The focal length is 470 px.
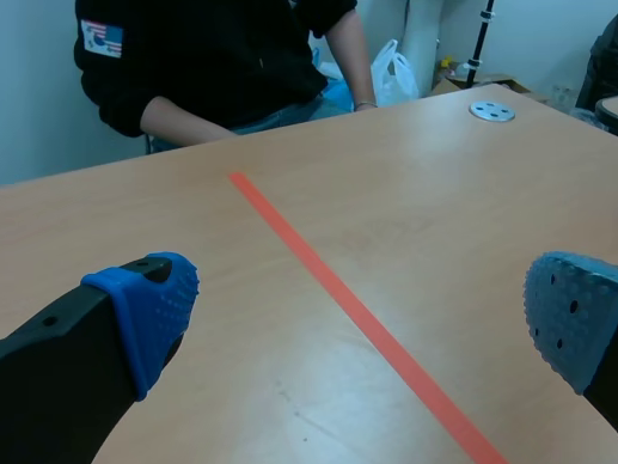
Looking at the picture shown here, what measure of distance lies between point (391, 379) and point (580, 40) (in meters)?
2.661

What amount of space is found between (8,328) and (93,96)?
58.6cm

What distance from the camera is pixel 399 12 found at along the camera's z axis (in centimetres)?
247.2

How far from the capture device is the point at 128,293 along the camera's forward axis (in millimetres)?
92

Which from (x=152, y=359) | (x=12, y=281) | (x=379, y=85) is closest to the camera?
(x=152, y=359)

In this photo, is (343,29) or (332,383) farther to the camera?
(343,29)

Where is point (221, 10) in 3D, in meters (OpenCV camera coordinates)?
(-0.154, -0.392, 0.850)

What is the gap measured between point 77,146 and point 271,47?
0.456m

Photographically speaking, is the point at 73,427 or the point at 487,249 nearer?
the point at 73,427

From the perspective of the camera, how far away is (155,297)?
101 millimetres

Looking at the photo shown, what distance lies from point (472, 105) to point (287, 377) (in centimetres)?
64.0

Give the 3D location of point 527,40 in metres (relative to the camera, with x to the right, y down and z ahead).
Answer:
(1.146, -1.005, 2.448)

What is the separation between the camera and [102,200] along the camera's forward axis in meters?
0.538

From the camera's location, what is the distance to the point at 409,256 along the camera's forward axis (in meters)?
0.476

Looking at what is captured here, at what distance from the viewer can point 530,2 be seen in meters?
2.352

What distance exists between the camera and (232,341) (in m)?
0.381

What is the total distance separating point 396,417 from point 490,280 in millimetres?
188

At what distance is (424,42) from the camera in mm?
2433

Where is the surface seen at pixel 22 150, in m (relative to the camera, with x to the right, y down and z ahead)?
(-0.555, -0.158, 0.928)

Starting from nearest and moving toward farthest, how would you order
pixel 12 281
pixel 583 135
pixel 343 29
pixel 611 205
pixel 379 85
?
pixel 12 281
pixel 611 205
pixel 583 135
pixel 343 29
pixel 379 85

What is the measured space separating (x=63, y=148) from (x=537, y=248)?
0.914 m

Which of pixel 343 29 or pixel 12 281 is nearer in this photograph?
pixel 12 281

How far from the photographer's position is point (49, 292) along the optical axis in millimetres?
418
